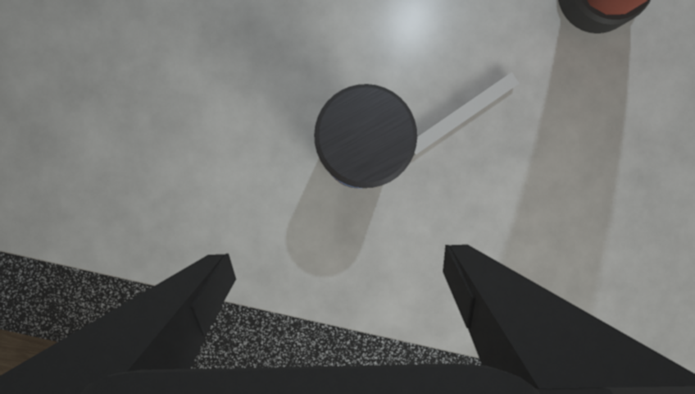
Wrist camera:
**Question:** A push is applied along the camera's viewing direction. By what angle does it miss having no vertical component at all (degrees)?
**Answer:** 88

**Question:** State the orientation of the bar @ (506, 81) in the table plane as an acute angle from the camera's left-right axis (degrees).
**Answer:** 34

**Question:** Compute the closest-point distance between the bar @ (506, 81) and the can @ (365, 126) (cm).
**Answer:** 1.7

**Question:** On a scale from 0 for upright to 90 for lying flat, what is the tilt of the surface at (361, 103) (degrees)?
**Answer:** 90

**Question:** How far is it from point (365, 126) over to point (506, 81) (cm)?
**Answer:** 19.8

